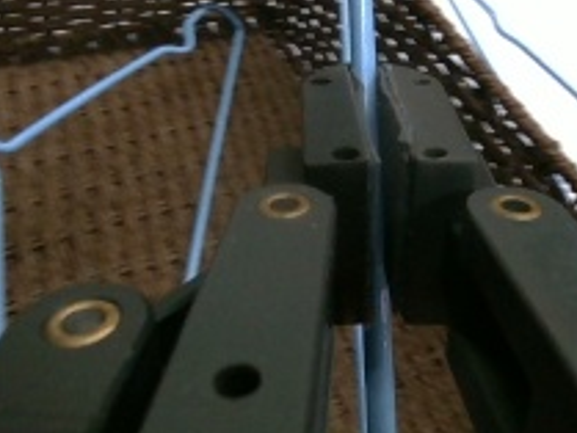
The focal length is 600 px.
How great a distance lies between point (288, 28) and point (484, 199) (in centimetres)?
34.3

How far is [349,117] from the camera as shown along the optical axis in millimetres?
100

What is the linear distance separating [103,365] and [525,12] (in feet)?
1.93

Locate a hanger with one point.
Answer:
(86, 97)

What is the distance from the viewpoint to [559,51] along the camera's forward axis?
522 mm

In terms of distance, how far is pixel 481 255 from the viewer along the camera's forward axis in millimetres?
74

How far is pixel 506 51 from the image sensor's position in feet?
1.63

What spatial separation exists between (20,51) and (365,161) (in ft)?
1.05

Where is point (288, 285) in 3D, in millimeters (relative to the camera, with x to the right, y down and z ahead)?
(0, 7, 67)

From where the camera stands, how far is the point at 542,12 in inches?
21.98

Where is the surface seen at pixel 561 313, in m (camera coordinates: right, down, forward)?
(0.028, 0.010, 0.060)

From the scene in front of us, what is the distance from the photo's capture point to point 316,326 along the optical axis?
0.201ft

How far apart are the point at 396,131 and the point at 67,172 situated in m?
0.25

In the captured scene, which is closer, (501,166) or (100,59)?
(501,166)

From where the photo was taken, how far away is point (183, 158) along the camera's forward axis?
0.34 metres

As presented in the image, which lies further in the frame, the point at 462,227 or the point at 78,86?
the point at 78,86

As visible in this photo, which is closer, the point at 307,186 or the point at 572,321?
the point at 572,321

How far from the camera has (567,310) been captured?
60mm
